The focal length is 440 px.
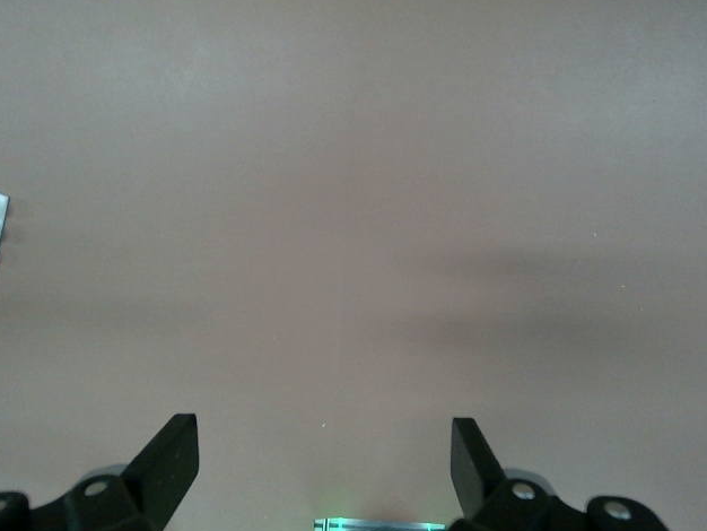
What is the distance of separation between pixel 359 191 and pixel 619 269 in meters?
0.33

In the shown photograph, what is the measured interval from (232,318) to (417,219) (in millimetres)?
261

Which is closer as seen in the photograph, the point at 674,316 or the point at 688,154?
the point at 688,154

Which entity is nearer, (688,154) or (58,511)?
(58,511)

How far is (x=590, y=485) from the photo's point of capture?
23.84 inches

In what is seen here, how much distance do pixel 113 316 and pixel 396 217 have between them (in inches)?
14.89

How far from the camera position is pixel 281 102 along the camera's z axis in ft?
1.60

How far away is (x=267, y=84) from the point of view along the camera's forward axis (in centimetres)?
48.2

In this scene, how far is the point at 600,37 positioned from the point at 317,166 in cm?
33.7

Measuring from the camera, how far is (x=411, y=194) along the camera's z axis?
0.51 m

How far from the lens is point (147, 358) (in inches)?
22.36

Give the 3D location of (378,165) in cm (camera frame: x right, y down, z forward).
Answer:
(2.9, -11.5, 50.3)

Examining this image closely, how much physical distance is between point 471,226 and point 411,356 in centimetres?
18.1

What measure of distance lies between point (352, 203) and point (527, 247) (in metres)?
0.22

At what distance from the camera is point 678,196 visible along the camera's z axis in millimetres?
507

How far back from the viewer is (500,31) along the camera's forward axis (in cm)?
46.6

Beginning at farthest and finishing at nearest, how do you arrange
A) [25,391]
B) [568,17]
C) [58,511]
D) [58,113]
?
[25,391], [58,113], [568,17], [58,511]

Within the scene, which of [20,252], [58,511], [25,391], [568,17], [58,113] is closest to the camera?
[58,511]

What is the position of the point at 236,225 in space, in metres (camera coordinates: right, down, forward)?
(-0.139, -0.048, 0.522)

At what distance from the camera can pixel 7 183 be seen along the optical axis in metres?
0.51

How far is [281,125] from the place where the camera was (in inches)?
19.42

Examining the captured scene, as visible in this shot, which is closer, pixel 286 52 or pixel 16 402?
pixel 286 52

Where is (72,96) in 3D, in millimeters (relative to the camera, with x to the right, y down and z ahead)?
(-314, -189, 488)
